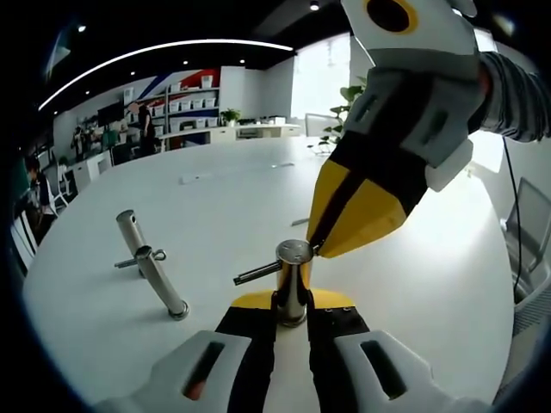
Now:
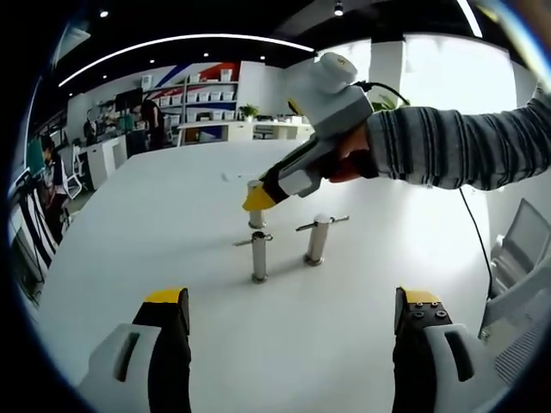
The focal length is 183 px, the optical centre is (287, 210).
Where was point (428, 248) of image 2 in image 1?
[437, 245]
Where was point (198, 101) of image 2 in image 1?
[180, 111]
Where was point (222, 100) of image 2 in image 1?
[204, 107]
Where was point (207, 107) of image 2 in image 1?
[189, 116]
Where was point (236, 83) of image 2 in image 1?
[217, 88]
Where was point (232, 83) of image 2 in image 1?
[213, 90]
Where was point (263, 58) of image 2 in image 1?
[242, 61]
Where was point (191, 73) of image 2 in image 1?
[172, 82]
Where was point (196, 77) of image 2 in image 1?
[177, 85]
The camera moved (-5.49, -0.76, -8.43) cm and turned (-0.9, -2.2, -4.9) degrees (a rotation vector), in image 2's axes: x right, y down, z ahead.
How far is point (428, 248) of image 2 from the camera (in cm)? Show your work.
Same point in image 1: (437, 245)
Lens distortion: too large to triangulate
Depth ≈ 26.8 cm
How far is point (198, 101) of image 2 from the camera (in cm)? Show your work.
Same point in image 1: (180, 111)
Lens distortion: too large to triangulate
Depth ≈ 384.0 cm
